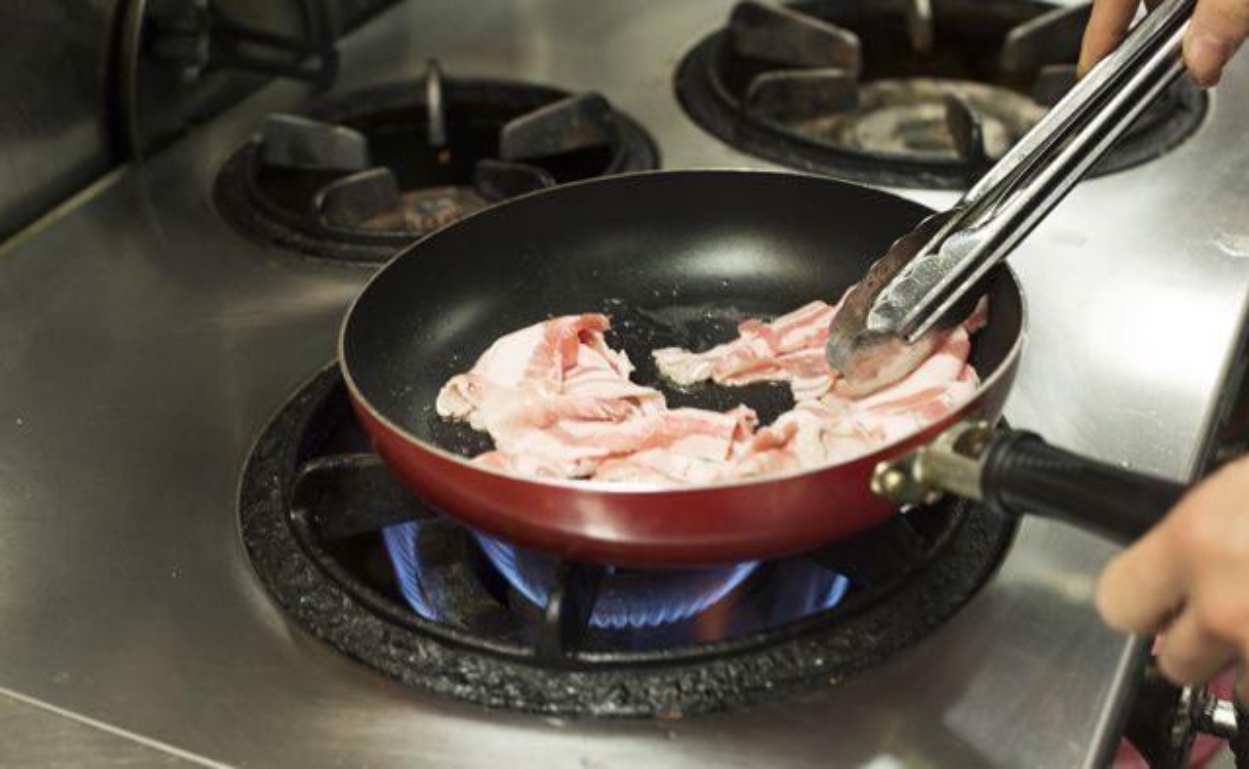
How big is the pan rim at (658,485) along its longest side? Answer in meters. A rough figure will do. Answer: 0.24
How big is the cast iron burner grate at (563,619) along its longest side? Answer in meters. A rough figure will do. Answer: 0.27
Please compute the straight-line distance between the dark burner base at (604,672) and the pan rim at (658,485). Answer in meters. A rough figure will do. Answer: 0.07
Next: the red frying pan at (697,307) or the cast iron burner grate at (563,619), which is closer to the camera? Answer: cast iron burner grate
